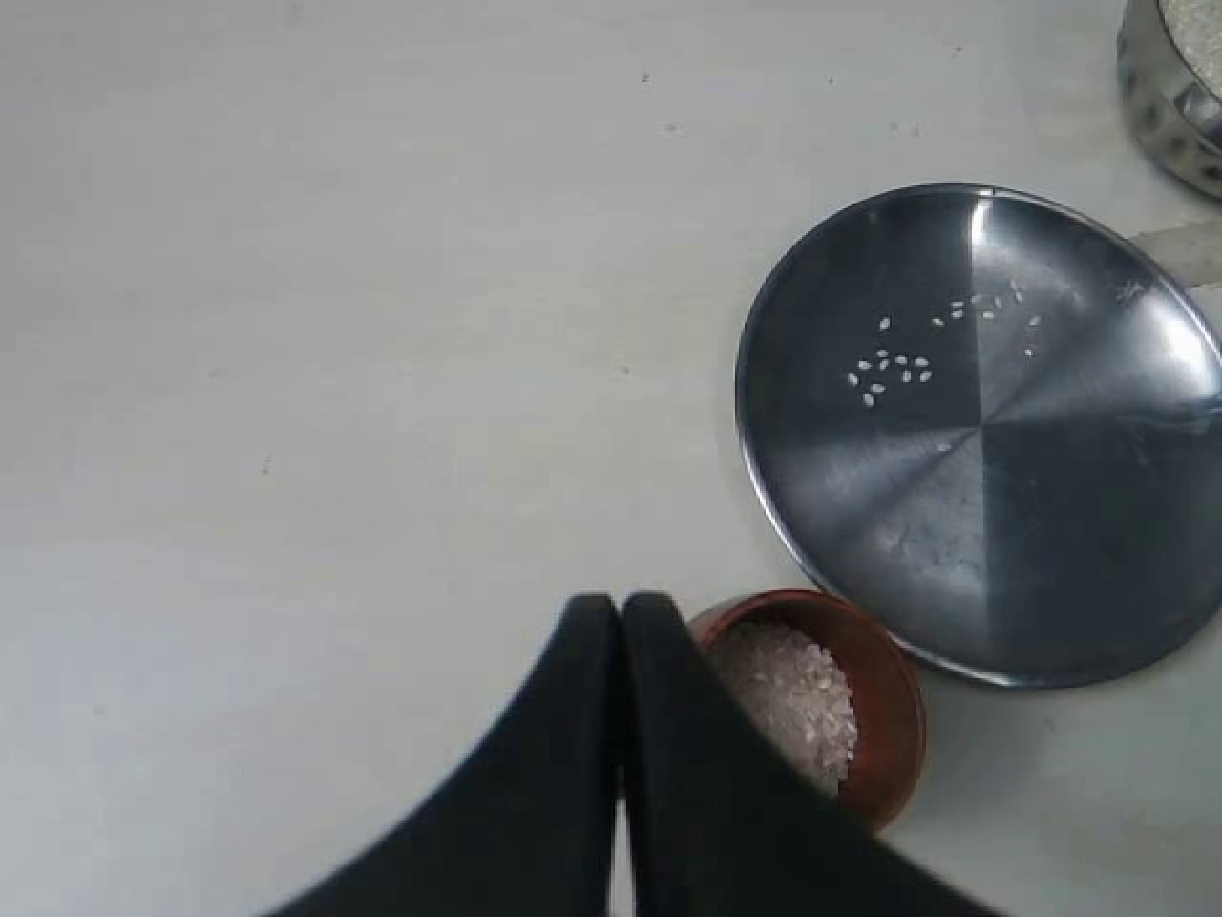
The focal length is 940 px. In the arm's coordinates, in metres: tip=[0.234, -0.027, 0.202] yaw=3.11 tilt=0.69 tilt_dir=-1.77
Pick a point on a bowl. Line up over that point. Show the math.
Bowl: pixel (888, 707)
Spot straight below the gripper: (524, 703)
Error right in the picture ≈ 0.105 m
Error up in the picture ≈ -0.002 m
Picture right, in the arm's axes = (cos(yaw), sin(yaw)) = (cos(3.11), sin(3.11)) = (-1.000, 0.032)
Picture up, in the arm's axes = (-sin(yaw), cos(yaw)) = (-0.032, -1.000)
Move = error right × picture right + error up × picture up = 0.105 × (-1.000, 0.032) + (-0.002) × (-0.032, -1.000) = (-0.105, 0.005) m
Goal = tip + move = (0.234, -0.027) + (-0.105, 0.005) = (0.129, -0.022) m
Length of the move = √((-0.105)² + 0.005²) = 0.105 m
Already lined up (within 0.02 m)? 0.105 ≥ 0.02, so no
